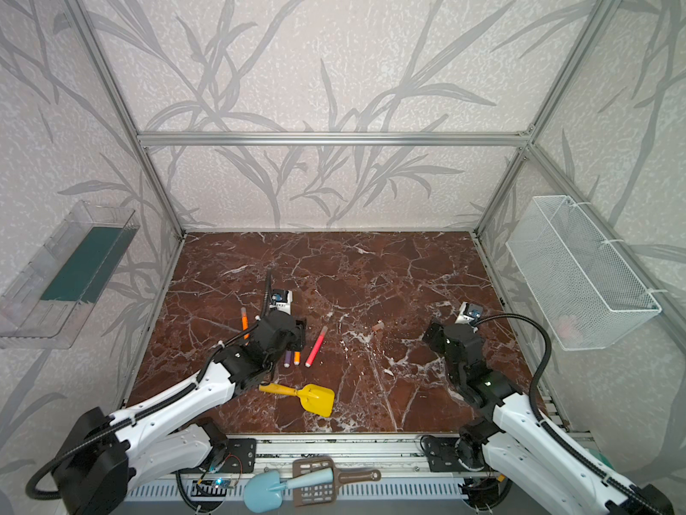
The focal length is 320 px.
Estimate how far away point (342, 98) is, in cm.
89.5
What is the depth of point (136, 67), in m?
0.826
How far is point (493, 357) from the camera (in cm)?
91.4
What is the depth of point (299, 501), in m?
0.697
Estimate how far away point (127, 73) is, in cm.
83.6
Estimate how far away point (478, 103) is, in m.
0.911
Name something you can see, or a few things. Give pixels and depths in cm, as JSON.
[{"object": "small circuit board", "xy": [217, 482], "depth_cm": 72.0}, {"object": "brown toy sieve scoop", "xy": [327, 493], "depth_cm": 71.1}, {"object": "white wire mesh basket", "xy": [591, 294], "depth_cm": 63.4}]
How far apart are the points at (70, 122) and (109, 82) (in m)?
0.169
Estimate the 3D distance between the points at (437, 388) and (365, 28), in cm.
94.1
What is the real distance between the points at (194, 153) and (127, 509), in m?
0.956
